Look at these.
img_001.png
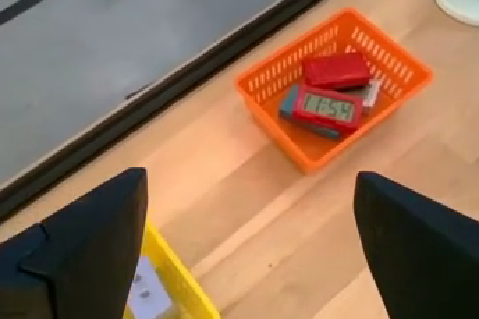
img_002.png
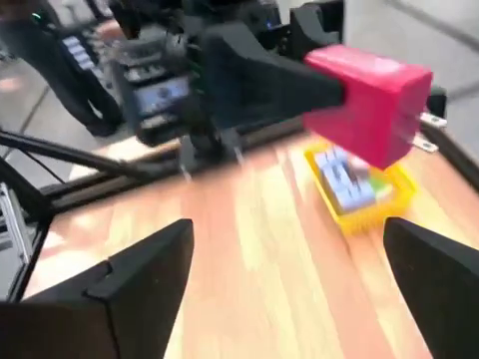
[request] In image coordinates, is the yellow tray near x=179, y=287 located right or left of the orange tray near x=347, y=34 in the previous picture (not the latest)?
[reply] left
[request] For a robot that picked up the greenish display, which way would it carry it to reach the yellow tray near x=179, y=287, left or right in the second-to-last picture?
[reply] left
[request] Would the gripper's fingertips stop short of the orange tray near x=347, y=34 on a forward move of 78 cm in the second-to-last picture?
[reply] No
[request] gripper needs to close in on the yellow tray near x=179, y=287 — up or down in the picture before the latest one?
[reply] down
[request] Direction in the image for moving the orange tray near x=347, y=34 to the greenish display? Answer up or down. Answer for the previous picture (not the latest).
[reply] down
